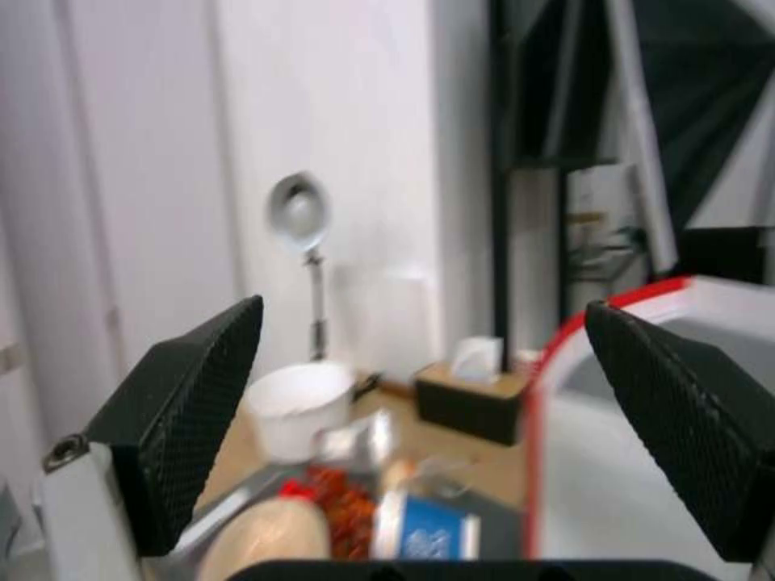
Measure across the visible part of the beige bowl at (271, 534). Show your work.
Actual span ≈ 14.2 cm
Opposite edges: (210, 547), (326, 523)
Span in the image = √((326 - 210)² + (547 - 523)²) = 118 px
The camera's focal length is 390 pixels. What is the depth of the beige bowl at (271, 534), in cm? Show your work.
Distance = focal length · actual span / span in the image = 390 · 14.2 / 118 = 46.9 cm
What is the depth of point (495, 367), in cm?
78.3
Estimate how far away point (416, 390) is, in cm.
83.5
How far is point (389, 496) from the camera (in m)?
0.49
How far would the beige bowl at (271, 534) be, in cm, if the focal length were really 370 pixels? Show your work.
Distance = focal length · actual span / span in the image = 370 · 14.2 / 118 = 44.5 cm
